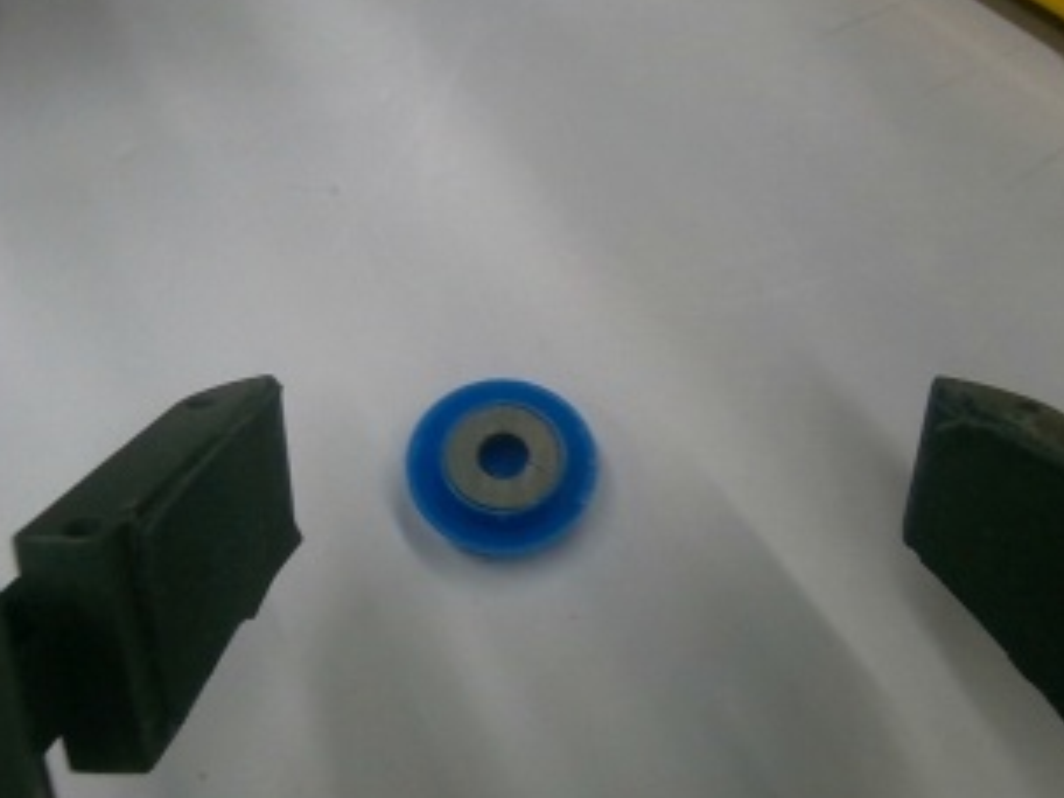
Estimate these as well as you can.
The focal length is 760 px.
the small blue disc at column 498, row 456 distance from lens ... 120 mm.
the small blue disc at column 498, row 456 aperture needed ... 29 mm.
